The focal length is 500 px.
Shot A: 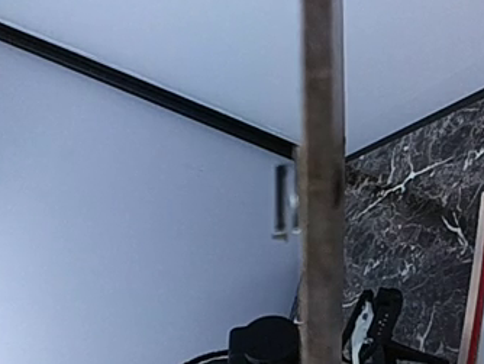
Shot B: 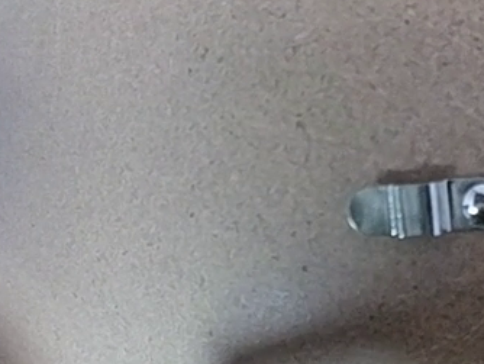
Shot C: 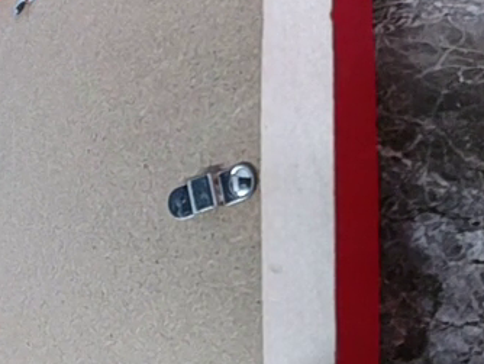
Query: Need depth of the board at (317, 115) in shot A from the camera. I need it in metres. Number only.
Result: 0.06
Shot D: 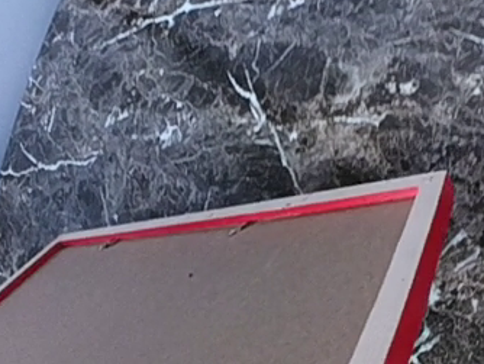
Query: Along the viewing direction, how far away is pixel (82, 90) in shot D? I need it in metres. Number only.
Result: 0.66
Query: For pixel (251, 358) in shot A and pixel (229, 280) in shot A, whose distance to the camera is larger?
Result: pixel (229, 280) in shot A
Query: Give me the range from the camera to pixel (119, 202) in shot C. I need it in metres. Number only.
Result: 0.14
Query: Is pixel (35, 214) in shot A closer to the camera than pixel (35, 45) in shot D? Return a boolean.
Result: false
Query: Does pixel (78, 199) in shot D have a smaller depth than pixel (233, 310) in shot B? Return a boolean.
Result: false
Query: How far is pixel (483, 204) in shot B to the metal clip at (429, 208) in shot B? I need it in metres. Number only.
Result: 0.01
